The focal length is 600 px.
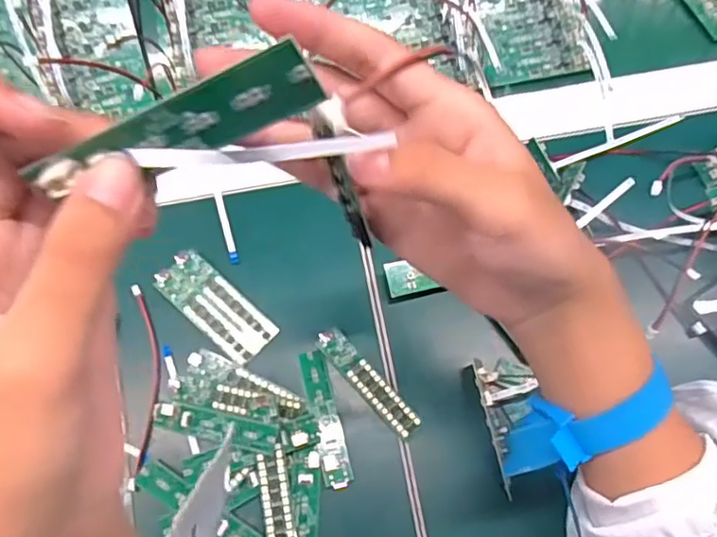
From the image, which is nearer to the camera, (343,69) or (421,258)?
(343,69)

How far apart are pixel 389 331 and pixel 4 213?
0.878 ft

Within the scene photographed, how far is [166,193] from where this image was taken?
0.406 m

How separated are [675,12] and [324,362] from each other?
15.55 inches

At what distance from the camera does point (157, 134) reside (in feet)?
0.484

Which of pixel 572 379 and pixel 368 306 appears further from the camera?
pixel 368 306

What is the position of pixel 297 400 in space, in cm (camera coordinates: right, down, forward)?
(-3.8, 8.3, 38.0)

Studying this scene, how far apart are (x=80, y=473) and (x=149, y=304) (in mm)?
245

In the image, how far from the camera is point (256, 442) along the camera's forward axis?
14.11 inches

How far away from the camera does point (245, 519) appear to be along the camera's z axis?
35.8 centimetres

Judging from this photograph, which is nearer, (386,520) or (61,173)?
(61,173)

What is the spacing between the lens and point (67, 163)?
0.153 m

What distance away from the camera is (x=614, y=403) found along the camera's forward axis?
0.252m

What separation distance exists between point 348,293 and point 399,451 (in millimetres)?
107

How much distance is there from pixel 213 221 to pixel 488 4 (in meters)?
0.279

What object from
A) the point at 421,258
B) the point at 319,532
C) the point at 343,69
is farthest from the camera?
the point at 319,532

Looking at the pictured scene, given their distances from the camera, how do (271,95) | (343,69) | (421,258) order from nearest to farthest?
(271,95)
(343,69)
(421,258)

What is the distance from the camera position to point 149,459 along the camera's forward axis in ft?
1.225

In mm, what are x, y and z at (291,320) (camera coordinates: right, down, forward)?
(-44, 34, 398)

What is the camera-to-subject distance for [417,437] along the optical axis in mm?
373

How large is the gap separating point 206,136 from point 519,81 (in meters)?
0.365

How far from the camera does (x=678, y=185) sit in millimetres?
438

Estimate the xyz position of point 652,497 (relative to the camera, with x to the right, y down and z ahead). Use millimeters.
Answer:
(127, 99, 260)
